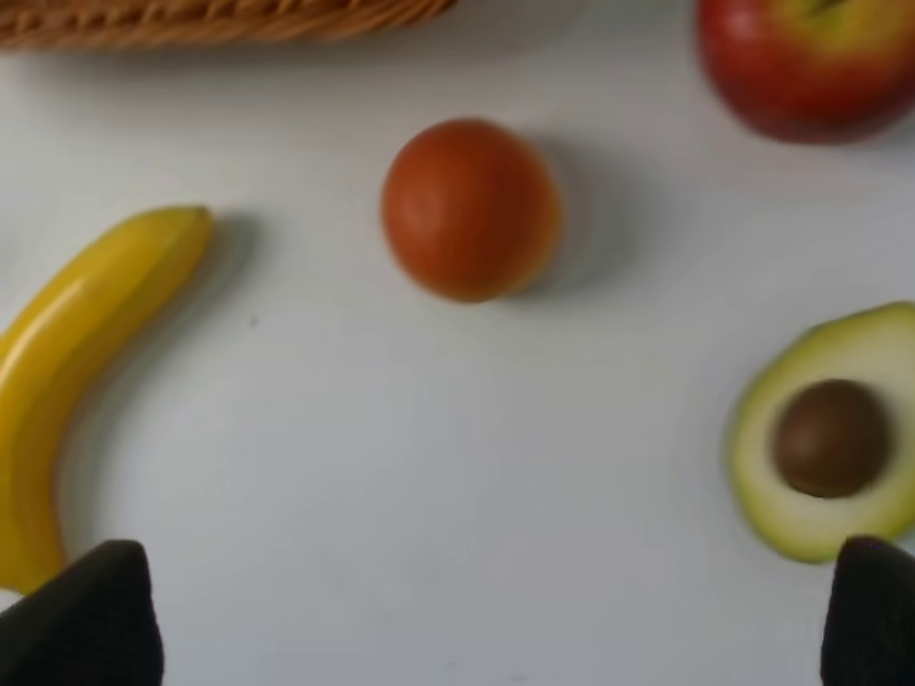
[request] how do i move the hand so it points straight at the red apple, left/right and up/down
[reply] 99 millimetres to the right, 52 millimetres up
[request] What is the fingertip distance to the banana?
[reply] 262 millimetres
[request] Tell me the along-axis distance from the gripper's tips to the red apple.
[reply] 165 millimetres
